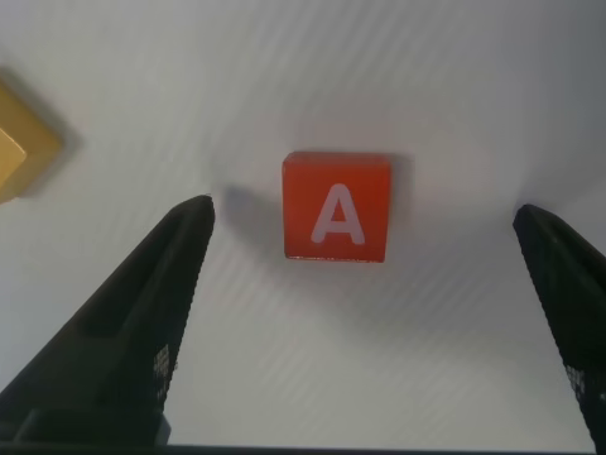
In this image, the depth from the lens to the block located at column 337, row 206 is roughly 0.115 m.
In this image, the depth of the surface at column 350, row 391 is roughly 0.159 m.
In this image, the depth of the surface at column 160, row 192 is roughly 0.138 m.
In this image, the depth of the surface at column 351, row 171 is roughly 0.111 m.
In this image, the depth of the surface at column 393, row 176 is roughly 0.126 m.
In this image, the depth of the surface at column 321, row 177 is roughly 0.113 m.
